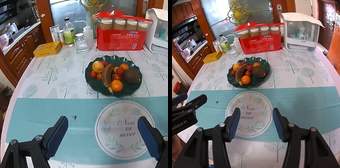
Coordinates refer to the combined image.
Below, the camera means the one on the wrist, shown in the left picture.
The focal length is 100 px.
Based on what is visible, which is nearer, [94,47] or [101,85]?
[101,85]

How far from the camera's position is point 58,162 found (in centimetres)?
23.2

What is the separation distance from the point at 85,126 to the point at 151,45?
57.3 centimetres

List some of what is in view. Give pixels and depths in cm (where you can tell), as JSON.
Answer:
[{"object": "glass", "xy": [81, 45]}, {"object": "orange", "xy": [116, 85], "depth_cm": 34.1}, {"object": "yellow tin", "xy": [47, 49], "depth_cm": 58.5}, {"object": "green plate", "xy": [128, 91], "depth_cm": 33.9}, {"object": "avocado", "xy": [131, 76], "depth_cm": 33.5}, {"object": "apple", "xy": [98, 66], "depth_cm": 40.0}]

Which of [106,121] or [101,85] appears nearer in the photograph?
[106,121]

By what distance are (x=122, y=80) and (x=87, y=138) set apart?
25.9 centimetres

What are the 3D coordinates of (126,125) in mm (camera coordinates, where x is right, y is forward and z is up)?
(132, 275, -133)

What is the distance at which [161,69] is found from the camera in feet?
1.344

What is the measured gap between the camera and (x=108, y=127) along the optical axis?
0.933 ft

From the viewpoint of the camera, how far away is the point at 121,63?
1.466 ft

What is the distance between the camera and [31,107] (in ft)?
1.245

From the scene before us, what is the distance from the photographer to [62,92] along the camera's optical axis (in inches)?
15.92

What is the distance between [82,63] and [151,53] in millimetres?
444

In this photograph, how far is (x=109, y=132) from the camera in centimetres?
27.4

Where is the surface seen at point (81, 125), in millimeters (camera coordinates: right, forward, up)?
(-11, 304, -133)

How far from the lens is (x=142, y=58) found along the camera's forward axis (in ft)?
1.588

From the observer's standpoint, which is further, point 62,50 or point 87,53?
point 62,50

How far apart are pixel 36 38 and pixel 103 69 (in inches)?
72.79
